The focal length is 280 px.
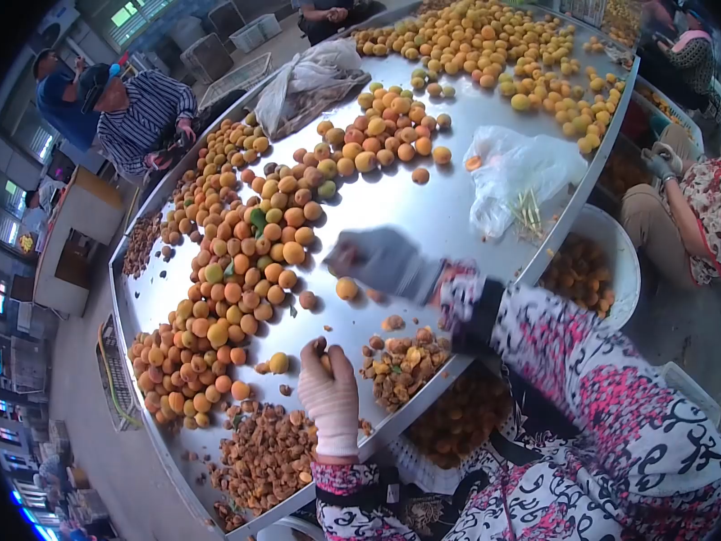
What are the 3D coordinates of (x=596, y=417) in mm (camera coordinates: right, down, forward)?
(200, 125, 144)

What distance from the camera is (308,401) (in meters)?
0.318

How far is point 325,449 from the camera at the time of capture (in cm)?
29.1

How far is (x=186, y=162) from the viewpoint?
0.793 metres

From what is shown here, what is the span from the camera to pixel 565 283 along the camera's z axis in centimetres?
54.0

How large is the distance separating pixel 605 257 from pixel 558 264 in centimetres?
13.6

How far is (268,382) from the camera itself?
0.488 metres

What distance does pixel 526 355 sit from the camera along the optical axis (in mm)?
234

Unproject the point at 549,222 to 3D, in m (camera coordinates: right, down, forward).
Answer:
(0.350, -0.094, 0.425)

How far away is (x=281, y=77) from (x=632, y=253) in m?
1.075

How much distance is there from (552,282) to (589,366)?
0.465 meters

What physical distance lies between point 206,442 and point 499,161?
0.868 metres

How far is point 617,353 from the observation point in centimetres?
16.2

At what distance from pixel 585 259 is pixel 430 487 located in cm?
68.2

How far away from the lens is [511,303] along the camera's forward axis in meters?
0.249

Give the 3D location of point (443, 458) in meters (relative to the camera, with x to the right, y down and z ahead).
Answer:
(0.231, 0.544, 0.638)

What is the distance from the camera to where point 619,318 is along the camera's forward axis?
15.62 inches

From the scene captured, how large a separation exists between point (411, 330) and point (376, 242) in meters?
0.218
